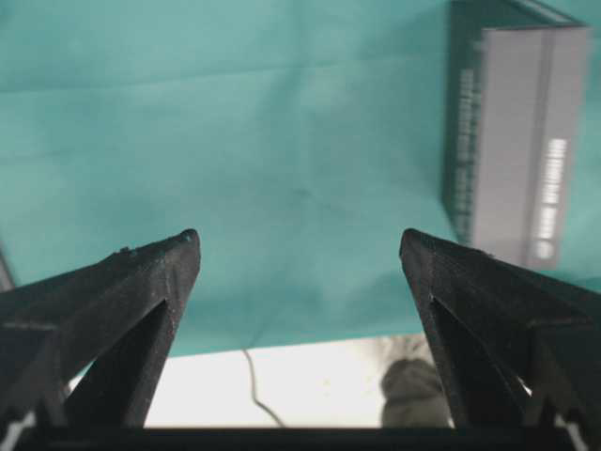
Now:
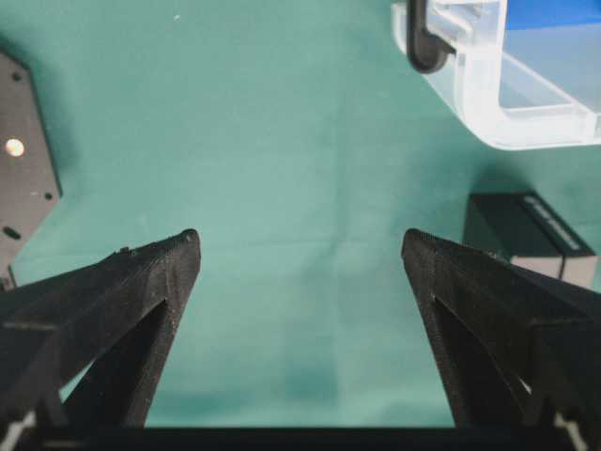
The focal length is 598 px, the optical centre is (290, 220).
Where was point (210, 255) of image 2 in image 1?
[158, 88]
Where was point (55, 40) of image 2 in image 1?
out of view
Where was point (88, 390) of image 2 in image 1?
on the gripper
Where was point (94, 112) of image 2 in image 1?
out of view
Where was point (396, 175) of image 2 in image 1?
out of view
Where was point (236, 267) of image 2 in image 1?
[188, 103]
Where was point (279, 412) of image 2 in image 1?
[254, 285]
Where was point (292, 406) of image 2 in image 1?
[268, 278]
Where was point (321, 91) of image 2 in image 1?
out of view
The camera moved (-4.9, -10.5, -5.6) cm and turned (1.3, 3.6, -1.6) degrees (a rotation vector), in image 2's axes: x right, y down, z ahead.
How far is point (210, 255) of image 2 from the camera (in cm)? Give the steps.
In image 1: (158, 88)
Lens distortion: small
With the camera's turn undone = (158, 88) rotated by (-1.3, -3.6, 1.6) degrees = (122, 96)
Parallax in y = 96 - 255 = -159 px
Pixels from centre = 96 - 220 = -124 px
Depth = (focal length * move down - pixels from centre * move ahead) / parallax = (598 * (-10.5) - (-124) * (-5.6)) / (-159) = (-6279 - 694.4) / (-159) = -6973.4 / (-159) = 43.9 cm
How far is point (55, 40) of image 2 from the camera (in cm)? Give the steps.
In image 1: out of view, so can't triangulate
Depth ~ 36.6 cm
